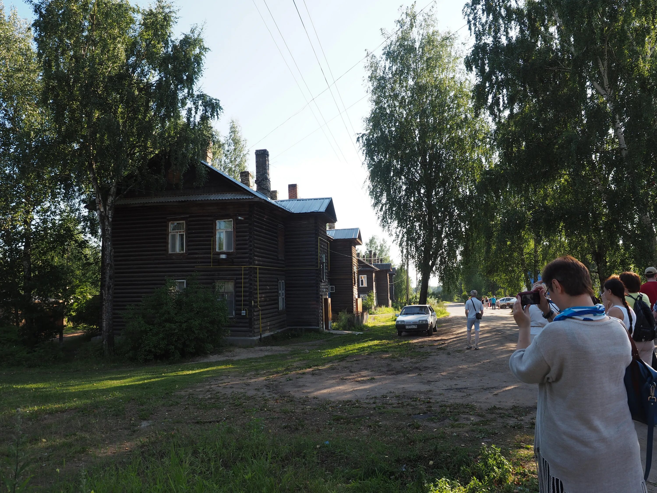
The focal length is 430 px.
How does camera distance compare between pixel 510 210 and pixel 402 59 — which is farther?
pixel 402 59

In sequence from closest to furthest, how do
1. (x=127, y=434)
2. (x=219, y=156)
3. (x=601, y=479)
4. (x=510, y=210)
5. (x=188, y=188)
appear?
(x=601, y=479) → (x=127, y=434) → (x=510, y=210) → (x=188, y=188) → (x=219, y=156)

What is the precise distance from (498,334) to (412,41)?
16.0 m

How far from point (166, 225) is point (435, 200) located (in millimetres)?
13656

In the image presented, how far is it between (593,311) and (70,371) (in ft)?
53.0

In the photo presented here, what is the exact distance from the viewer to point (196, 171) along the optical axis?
1912cm

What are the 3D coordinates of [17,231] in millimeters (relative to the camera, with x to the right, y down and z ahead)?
(-14862, -695, 20750)

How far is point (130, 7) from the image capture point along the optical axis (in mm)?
17453

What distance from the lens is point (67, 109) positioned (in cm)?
1636

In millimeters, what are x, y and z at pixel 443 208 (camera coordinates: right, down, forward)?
(6028, -2013, 22766)

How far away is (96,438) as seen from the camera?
19.1ft

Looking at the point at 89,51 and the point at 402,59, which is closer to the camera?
the point at 89,51

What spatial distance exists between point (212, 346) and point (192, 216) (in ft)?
21.6

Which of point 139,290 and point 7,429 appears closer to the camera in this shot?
point 7,429

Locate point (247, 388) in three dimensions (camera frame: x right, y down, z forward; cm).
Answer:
(-176, 309, 945)

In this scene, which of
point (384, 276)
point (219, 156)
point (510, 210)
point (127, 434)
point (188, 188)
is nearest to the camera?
point (127, 434)

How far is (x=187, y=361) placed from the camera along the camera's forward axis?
15516 mm

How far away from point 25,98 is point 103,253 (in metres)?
9.24

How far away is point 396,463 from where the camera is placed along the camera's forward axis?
4543mm

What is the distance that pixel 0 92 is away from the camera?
20.1 m

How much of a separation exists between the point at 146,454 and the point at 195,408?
279cm

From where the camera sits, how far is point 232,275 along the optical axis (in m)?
19.9

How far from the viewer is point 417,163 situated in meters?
23.2
